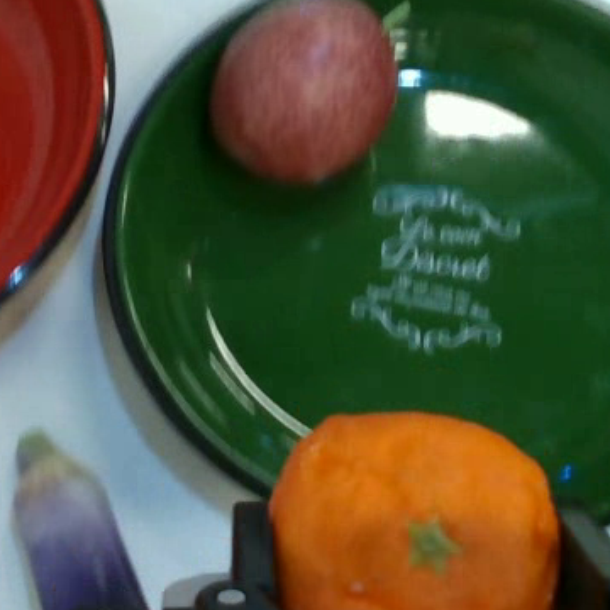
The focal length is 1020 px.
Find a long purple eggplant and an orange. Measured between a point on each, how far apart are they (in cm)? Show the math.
Long purple eggplant: at (80, 568), depth: about 31.1 cm
Orange: at (415, 519), depth: about 15.8 cm
Difference in the image plane: about 8.1 cm
Depth difference = 31.1 - 15.8 = 15.3 cm
Straight-line distance = sqrt(difference in the image plane^2 + depth difference^2) = sqrt(8.1^2 + 15.3^2) = 17.3 cm
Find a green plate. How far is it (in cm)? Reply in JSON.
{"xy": [532, 268], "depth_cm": 37.0}
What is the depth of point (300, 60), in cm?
33.6
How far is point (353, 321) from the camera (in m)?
0.363
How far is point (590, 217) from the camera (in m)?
0.375
